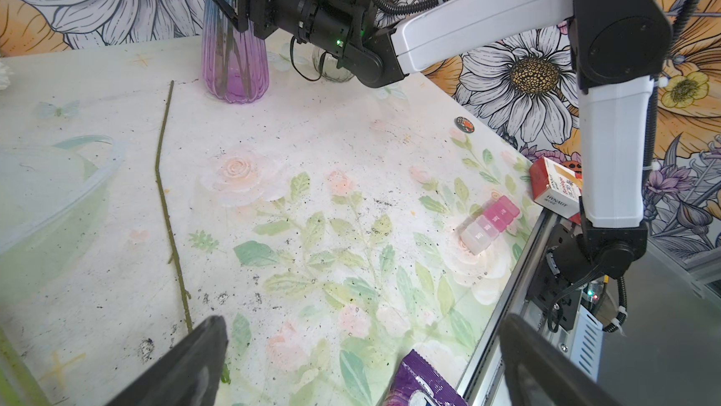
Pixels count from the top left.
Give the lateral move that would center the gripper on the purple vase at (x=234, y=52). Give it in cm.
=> About 19.3 centimetres to the left, I think.
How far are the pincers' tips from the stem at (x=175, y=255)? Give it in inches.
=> The fingertips are 11.9 inches from the stem at (x=175, y=255).
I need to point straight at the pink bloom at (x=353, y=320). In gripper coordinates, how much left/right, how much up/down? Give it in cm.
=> To line the gripper up with the pink bloom at (x=353, y=320) in its own frame, it should move 1.0 centimetres to the left and 20.6 centimetres down.
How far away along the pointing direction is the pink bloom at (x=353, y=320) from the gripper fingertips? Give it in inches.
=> 6.4 inches from the fingertips.
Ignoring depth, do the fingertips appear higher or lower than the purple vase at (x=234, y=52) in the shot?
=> In the shot, the fingertips appear lower than the purple vase at (x=234, y=52).
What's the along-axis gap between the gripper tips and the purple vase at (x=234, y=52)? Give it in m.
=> Estimated 0.402 metres.
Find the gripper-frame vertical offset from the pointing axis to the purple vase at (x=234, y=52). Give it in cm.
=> The gripper's vertical error to the purple vase at (x=234, y=52), expressed in its own frame, is 4.9 centimetres up.
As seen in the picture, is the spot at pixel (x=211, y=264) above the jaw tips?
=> Yes.
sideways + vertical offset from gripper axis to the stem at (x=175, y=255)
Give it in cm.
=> To center the stem at (x=175, y=255) on the tool axis, the gripper moves 20.6 centimetres to the left and 12.9 centimetres down.
